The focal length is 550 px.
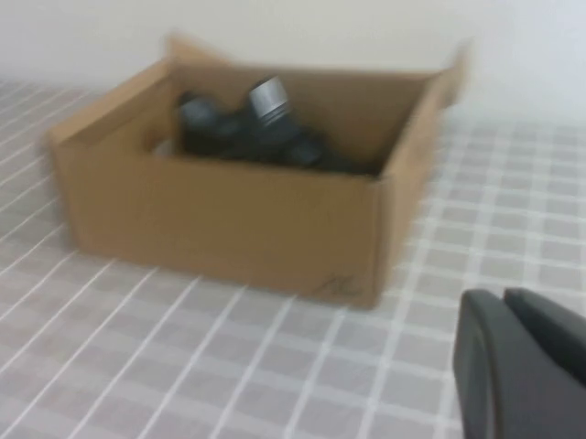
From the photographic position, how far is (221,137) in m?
0.585

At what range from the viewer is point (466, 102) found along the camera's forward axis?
2.487 feet

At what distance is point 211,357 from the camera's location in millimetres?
433

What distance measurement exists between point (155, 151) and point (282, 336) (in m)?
0.309

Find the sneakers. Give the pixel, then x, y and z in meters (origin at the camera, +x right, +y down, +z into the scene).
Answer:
[257,128], at (-0.028, -0.100, 0.567)

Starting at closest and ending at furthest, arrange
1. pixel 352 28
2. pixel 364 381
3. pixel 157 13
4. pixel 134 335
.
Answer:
1. pixel 364 381
2. pixel 134 335
3. pixel 352 28
4. pixel 157 13

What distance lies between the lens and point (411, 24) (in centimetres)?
72.7

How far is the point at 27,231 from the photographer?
595 mm

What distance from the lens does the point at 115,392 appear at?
1.348 ft

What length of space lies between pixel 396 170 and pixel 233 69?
0.988 ft

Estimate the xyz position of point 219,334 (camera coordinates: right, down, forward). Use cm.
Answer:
(-5.4, 8.9, 45.2)

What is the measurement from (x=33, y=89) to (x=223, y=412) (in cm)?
78.6

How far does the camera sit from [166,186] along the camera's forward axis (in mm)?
476

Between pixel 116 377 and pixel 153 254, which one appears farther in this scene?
pixel 153 254

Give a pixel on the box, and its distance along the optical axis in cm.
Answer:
[221,220], 47.5 cm

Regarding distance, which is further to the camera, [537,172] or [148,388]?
[537,172]

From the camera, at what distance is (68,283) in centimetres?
52.0

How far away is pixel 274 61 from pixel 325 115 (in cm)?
24.9

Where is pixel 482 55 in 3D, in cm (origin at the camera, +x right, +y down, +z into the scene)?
(25.6, -22.1, 71.8)
